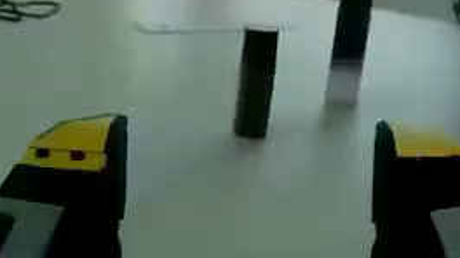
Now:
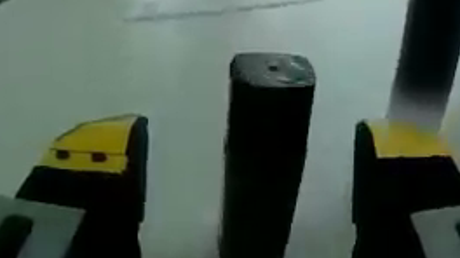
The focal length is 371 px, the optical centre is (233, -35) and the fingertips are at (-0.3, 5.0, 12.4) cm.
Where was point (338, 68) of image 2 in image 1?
[305, 89]
